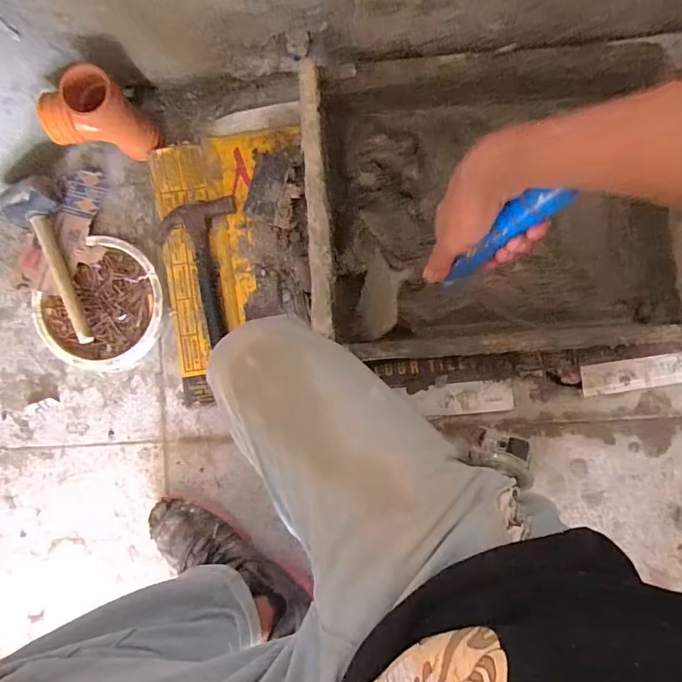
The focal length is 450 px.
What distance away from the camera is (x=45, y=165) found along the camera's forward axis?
0.669 metres

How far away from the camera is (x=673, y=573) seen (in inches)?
25.32

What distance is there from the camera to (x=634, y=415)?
66.2cm

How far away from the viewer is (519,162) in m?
0.306

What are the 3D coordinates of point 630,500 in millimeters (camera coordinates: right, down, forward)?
(420, 232, 658)

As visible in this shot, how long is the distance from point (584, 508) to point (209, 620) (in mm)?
527

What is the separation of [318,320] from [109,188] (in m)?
0.428

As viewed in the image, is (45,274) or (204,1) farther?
(45,274)

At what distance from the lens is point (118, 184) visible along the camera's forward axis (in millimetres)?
707

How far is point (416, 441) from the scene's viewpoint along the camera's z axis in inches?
17.20

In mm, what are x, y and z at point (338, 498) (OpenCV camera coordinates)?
(-2, 141, 406)

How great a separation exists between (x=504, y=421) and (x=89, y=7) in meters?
0.761

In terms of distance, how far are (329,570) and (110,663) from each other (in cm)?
17.7

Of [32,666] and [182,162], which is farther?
[182,162]

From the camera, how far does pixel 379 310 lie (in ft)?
1.656

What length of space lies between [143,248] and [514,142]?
0.578 meters

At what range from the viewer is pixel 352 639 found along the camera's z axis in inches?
14.37

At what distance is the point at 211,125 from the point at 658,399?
0.785 meters

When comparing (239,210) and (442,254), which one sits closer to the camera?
(442,254)

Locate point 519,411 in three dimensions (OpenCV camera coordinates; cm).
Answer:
(26.4, 10.4, 67.2)

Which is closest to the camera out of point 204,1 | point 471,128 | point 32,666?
point 32,666

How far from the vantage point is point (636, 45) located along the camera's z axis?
0.585 meters

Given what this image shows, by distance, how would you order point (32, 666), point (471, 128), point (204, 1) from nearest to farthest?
point (32, 666)
point (204, 1)
point (471, 128)
